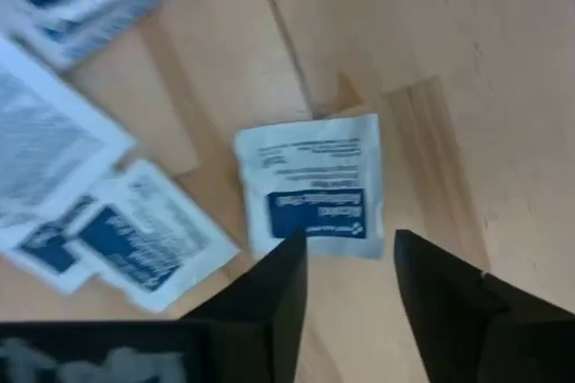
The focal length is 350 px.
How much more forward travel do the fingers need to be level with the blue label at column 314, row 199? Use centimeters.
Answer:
2.2 cm.
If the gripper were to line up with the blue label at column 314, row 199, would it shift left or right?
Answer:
Left.
